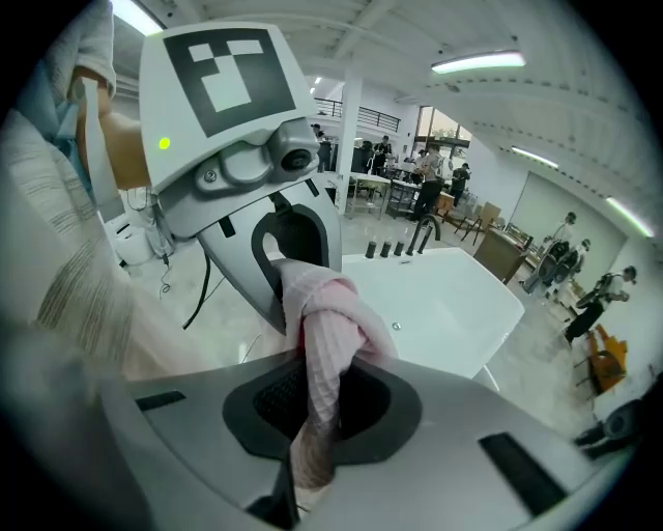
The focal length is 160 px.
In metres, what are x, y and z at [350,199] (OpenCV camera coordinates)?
(0.472, -1.453, 3.038)

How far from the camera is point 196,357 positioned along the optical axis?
77.9 centimetres

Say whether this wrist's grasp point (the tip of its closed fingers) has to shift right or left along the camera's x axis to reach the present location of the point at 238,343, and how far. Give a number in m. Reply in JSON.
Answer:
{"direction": "left", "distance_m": 0.612}

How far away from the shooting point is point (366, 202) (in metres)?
3.14

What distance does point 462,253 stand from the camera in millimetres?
1066

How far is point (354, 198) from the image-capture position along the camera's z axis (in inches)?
117.95

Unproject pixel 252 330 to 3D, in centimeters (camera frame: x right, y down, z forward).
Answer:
(-55.5, 44.4, 103.6)

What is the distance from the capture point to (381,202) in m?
3.40

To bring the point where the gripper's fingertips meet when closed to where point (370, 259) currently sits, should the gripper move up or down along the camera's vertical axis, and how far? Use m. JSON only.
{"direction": "up", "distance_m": 0.107}

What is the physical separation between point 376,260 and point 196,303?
4.724ft

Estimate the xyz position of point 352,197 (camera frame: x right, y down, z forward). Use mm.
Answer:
(525, -1525, 3085)

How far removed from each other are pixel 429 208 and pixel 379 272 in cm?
320.2

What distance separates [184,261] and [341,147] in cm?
274.1

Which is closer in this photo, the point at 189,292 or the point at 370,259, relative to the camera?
the point at 370,259

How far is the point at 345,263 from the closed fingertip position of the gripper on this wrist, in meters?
0.69

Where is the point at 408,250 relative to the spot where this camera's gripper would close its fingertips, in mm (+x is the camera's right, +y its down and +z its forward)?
(518, -175, 808)

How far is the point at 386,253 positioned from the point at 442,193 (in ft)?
13.10

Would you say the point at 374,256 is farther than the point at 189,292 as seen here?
No

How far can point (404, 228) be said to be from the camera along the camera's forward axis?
9.438 feet

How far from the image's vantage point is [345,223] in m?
2.77

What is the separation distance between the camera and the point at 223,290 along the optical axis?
1259 mm

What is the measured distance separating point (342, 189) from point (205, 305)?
2384mm

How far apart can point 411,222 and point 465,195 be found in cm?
339.9

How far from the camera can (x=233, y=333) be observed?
0.98 meters
